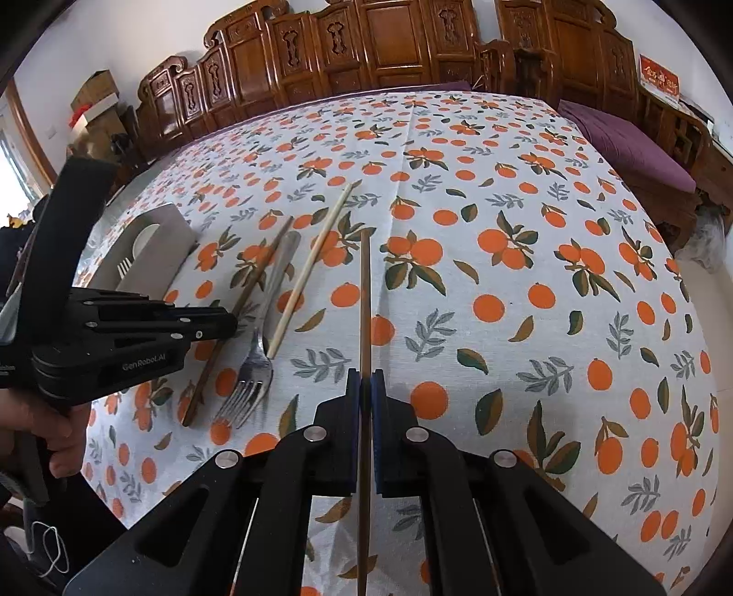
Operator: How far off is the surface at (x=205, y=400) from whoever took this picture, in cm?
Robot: The distance between the lens and the surface at (x=205, y=400) is 17 cm.
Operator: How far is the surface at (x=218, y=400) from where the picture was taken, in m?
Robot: The surface at (x=218, y=400) is at a depth of 0.17 m.
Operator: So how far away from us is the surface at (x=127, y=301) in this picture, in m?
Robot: The camera sees the surface at (x=127, y=301) at a depth of 0.14 m.
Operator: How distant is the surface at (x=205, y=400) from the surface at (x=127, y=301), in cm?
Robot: Taking depth into account, the surface at (x=127, y=301) and the surface at (x=205, y=400) are 9 cm apart.
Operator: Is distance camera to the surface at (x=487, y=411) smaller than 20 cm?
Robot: yes
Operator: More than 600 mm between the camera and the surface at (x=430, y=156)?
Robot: no
